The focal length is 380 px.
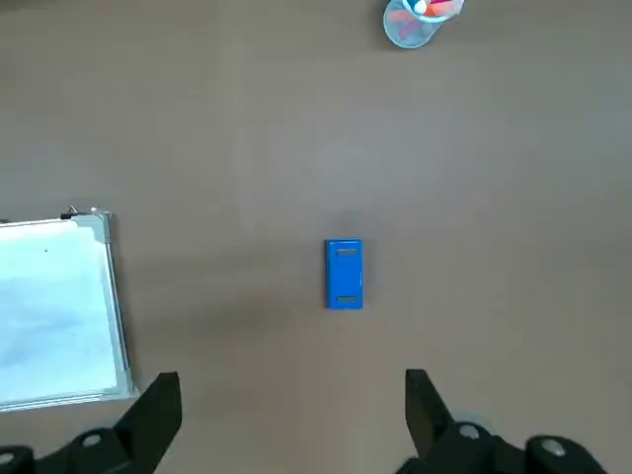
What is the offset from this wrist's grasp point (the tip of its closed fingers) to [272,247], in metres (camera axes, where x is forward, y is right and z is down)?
(0.451, -0.063, -0.041)

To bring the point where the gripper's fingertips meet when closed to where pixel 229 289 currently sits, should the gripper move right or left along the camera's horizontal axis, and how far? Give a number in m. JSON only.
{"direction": "left", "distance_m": 0.131}

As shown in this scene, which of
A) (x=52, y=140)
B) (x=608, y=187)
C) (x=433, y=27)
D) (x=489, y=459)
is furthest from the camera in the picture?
(x=608, y=187)

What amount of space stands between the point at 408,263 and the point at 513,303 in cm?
19.5

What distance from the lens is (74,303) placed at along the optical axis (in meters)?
0.591

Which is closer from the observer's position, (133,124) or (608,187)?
(133,124)

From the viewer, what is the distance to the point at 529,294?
0.637 metres

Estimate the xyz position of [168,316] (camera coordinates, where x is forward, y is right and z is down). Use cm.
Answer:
(61.0, -23.8, 12.4)

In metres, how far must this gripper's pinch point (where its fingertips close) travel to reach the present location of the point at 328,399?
0.528

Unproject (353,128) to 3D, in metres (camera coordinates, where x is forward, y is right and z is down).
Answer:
(0.594, 0.055, -0.171)

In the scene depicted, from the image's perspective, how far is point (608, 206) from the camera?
628 millimetres

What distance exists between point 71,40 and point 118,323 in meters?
0.429

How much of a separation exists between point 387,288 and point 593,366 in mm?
392

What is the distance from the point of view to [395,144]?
600 millimetres

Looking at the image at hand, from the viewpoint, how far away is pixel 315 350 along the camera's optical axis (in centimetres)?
62.8

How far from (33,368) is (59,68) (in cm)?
46.5

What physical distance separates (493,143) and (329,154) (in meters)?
0.263

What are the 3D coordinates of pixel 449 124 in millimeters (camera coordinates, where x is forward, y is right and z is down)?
(601, 209, -180)

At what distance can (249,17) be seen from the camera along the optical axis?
569mm

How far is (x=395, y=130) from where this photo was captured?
59.8 centimetres

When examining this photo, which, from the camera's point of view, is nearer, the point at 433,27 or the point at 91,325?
the point at 433,27

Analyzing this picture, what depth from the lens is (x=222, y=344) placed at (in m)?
0.619

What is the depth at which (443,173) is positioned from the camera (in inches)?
23.96

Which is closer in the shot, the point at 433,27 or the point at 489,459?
the point at 489,459

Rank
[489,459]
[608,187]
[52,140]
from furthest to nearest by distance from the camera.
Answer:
1. [608,187]
2. [52,140]
3. [489,459]

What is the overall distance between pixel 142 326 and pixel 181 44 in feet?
1.441

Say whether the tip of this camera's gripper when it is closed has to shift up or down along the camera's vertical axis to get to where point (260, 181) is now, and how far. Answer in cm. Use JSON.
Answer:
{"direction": "up", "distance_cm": 14.4}
